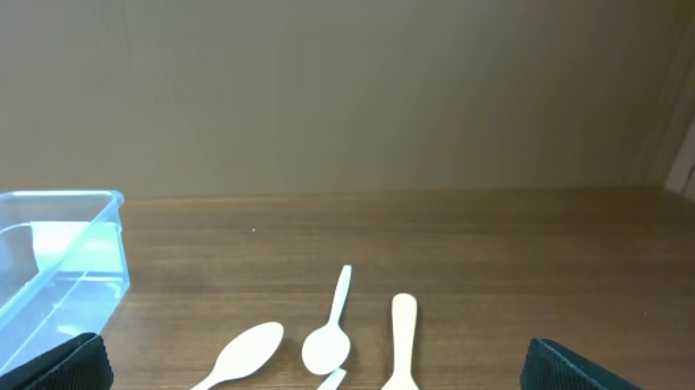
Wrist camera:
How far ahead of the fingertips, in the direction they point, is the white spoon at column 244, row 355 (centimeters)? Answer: 18.8 cm
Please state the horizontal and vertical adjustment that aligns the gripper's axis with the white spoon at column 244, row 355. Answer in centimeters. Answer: 5.8 cm left and 18.4 cm down
